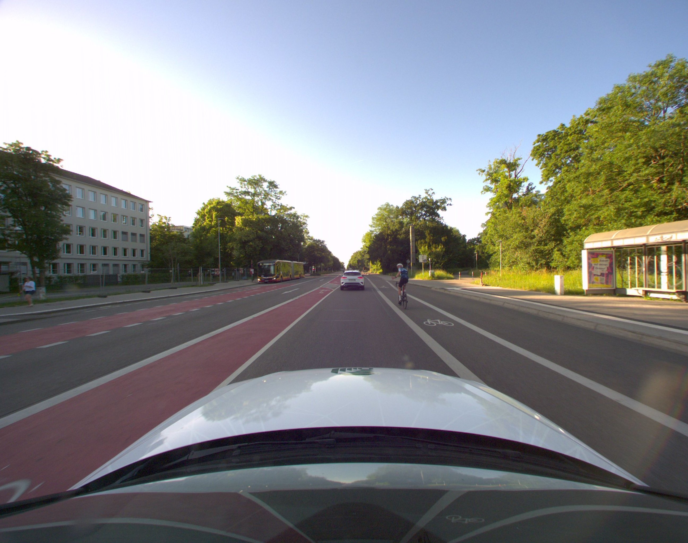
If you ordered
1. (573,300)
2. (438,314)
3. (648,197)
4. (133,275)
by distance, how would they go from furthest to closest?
(133,275) > (648,197) > (573,300) > (438,314)

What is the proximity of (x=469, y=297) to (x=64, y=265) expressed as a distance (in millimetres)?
59898

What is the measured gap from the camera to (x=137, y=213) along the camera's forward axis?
2126 inches

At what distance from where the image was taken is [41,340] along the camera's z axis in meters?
6.47

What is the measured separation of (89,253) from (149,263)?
339 inches

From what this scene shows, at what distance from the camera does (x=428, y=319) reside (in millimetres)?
7802

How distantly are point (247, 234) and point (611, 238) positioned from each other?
1916 inches

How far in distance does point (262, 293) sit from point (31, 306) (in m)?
11.7

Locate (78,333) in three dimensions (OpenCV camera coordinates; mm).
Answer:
(-7417, 1721, 7074)

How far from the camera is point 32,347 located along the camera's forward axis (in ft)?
18.9

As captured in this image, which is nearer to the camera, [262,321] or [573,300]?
[262,321]

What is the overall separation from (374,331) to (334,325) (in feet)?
3.96

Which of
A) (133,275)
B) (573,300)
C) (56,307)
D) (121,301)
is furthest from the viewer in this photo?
(133,275)

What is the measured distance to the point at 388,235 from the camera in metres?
63.2

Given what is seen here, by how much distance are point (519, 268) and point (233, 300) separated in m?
30.7

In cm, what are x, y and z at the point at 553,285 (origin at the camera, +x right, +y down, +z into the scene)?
(1182, 90, 1487)

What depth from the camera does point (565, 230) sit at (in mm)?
25671

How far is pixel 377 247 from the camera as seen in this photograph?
206 ft

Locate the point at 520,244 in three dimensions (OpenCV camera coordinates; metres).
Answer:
(17.65, -2.63, 26.47)

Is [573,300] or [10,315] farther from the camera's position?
[10,315]

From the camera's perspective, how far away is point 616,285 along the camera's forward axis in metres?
13.2

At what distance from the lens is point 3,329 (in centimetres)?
856

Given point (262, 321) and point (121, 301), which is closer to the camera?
point (262, 321)
